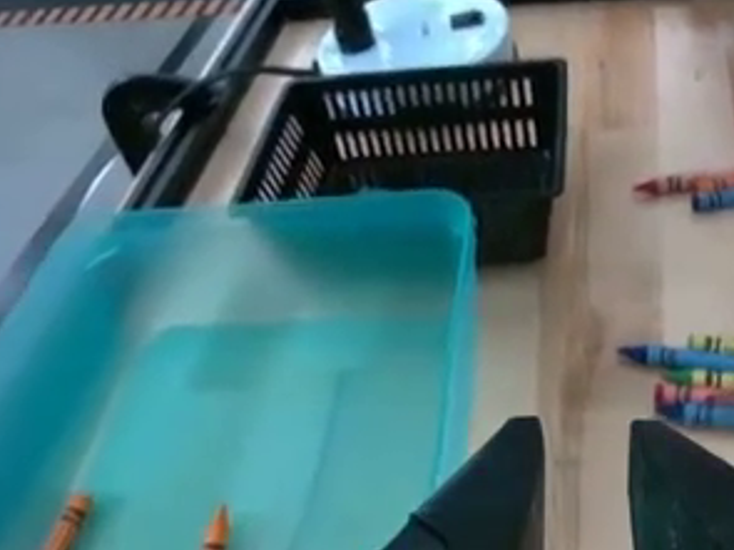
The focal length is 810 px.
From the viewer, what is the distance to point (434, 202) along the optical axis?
341 mm

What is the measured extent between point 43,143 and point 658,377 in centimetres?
229.3

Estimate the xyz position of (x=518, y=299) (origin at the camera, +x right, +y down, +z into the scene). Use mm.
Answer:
(73, 12, 378)

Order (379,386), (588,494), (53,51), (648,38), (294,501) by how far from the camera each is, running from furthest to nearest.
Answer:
(53,51)
(648,38)
(379,386)
(294,501)
(588,494)

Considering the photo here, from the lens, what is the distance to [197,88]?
0.527 meters

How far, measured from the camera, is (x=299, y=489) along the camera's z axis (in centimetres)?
33.6

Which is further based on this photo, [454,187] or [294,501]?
[454,187]

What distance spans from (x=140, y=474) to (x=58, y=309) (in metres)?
0.080

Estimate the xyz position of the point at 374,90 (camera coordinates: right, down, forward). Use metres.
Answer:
(0.006, -0.100, 0.452)

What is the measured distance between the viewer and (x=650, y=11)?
0.529 metres

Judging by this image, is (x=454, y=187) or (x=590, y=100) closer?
(x=454, y=187)

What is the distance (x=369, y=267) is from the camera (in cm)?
38.3

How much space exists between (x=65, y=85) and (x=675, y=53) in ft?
7.733

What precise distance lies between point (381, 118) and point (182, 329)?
157mm

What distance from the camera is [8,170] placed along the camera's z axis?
230.7cm

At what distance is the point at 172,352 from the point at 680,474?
0.352 meters

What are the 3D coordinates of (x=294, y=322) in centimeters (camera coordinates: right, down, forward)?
(-3.3, 2.3, 40.3)

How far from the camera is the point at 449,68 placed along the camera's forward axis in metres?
0.435

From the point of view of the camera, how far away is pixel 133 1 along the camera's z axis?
285.3cm

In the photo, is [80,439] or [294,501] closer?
[294,501]

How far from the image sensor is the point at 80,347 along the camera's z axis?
0.390 meters

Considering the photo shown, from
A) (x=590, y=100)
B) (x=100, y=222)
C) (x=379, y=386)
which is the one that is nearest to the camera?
(x=379, y=386)

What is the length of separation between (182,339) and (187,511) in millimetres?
98
